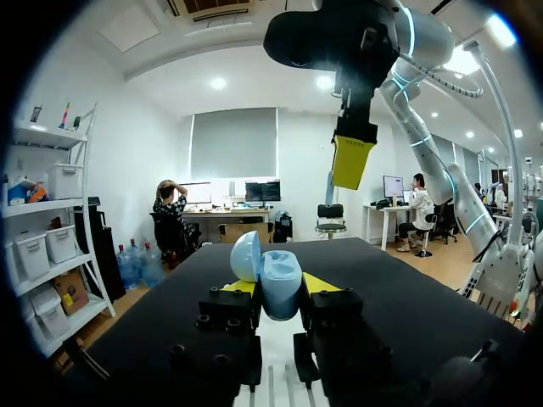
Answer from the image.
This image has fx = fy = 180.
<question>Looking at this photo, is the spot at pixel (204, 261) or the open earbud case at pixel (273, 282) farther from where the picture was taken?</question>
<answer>The spot at pixel (204, 261), it's more distant.</answer>
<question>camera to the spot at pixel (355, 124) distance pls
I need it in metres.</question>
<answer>Approximately 0.095 metres.</answer>
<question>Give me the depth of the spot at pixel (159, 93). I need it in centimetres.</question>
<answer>Roughly 172.3 centimetres from the viewpoint.</answer>
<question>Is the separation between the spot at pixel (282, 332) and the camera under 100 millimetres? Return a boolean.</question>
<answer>False</answer>
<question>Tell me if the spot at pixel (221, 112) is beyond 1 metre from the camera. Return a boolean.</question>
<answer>True</answer>
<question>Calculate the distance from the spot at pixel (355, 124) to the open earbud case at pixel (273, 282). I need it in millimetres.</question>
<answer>107 millimetres or so.</answer>
